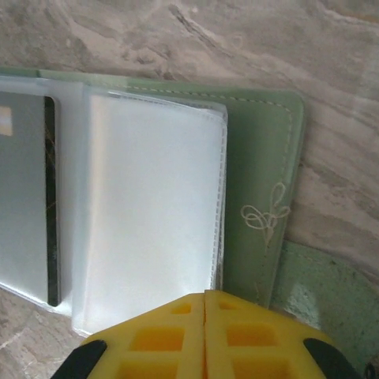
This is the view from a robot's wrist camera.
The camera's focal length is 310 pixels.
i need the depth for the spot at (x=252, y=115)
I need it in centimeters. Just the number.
8.8
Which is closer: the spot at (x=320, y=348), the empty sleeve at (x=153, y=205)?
spot at (x=320, y=348)
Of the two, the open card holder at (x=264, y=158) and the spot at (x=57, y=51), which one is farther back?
spot at (x=57, y=51)
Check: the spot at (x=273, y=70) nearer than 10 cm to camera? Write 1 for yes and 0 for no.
1
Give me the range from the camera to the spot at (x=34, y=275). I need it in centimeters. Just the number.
13.3
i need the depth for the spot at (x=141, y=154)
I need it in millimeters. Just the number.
102
